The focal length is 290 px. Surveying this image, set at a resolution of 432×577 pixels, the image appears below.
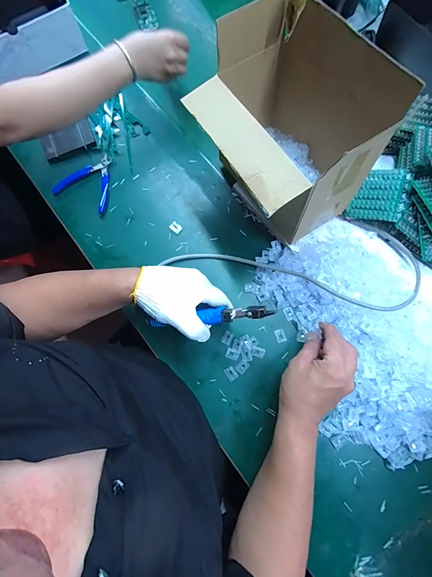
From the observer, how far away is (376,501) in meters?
0.428

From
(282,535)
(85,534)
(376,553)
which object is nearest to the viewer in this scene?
(85,534)

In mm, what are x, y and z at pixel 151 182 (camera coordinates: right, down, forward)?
(-127, -207, 565)

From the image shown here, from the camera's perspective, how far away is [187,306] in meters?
0.401

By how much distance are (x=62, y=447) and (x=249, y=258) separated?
387mm

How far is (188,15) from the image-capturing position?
69.0 centimetres

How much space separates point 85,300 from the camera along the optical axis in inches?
15.64

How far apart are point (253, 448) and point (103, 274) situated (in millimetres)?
340

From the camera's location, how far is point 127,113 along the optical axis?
0.593 m

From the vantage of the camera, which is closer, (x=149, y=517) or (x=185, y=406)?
(x=149, y=517)

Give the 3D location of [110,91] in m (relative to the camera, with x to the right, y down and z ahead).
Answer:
(-0.176, -0.330, 0.486)

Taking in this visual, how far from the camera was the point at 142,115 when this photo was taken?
0.599 metres

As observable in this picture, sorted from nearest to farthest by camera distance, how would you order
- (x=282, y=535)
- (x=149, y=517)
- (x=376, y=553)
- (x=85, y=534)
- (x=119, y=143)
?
(x=85, y=534) → (x=149, y=517) → (x=282, y=535) → (x=376, y=553) → (x=119, y=143)

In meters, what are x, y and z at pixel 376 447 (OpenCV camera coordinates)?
(0.240, 0.239, 0.436)

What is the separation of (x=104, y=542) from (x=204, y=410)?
26.1 centimetres

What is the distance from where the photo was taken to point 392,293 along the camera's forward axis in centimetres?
45.1

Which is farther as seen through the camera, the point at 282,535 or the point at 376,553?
the point at 376,553

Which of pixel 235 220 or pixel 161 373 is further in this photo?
pixel 235 220

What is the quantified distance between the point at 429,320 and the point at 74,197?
0.641 m

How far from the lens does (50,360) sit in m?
0.279

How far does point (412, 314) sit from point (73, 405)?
0.468m

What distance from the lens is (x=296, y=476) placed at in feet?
1.172

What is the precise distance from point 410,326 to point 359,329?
70 millimetres
